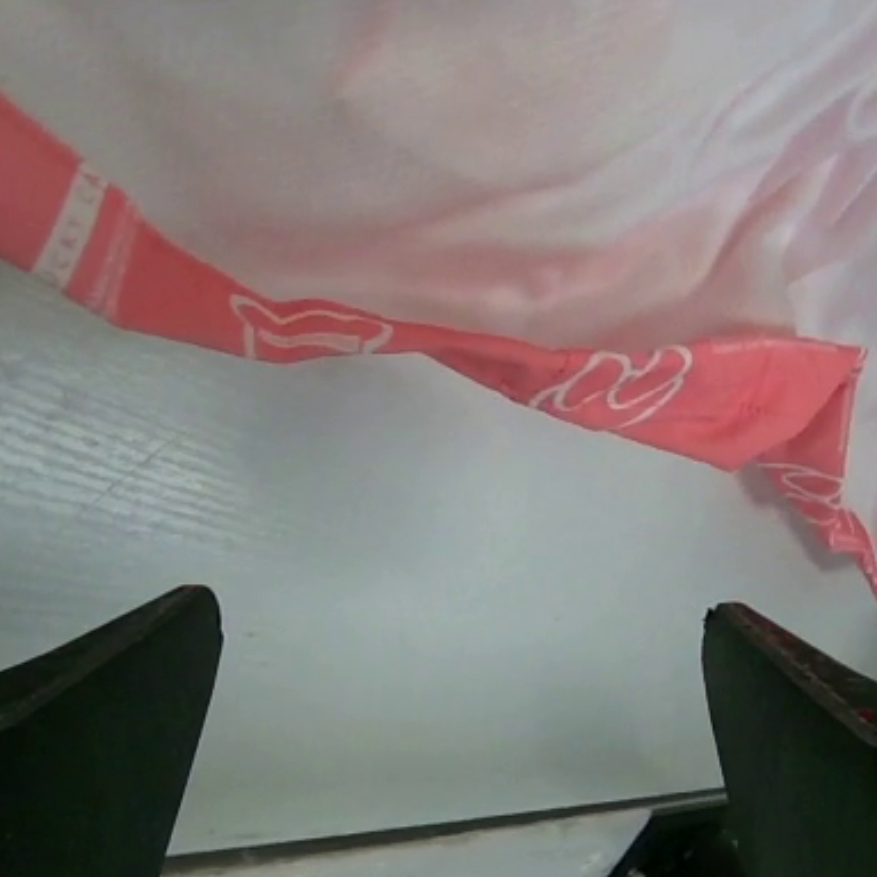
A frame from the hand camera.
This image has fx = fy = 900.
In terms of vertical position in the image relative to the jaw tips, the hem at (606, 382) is further up.
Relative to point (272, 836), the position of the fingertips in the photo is higher.
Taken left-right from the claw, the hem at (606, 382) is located 3.2 cm right.
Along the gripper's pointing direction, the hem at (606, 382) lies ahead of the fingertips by 7.5 cm.
